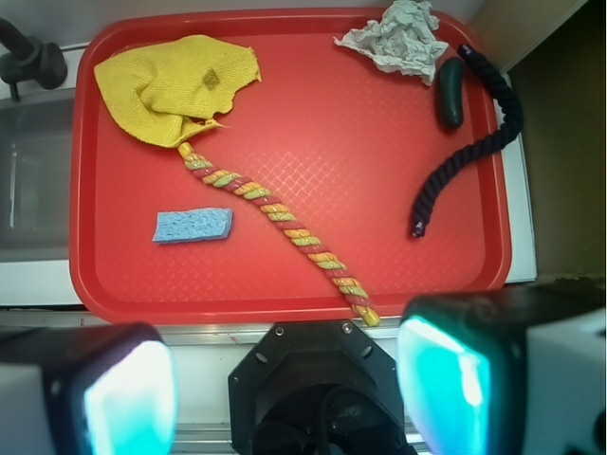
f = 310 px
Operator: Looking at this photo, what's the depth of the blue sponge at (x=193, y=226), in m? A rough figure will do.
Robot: 0.27
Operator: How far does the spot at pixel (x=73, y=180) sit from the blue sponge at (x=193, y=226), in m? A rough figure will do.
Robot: 0.12
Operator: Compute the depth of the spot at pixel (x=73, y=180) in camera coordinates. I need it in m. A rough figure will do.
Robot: 0.28
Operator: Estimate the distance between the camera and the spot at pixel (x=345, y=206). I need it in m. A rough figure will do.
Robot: 0.29
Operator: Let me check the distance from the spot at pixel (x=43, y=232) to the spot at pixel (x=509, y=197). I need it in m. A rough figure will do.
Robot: 0.45
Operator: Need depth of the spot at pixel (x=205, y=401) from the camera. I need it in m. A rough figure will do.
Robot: 0.27
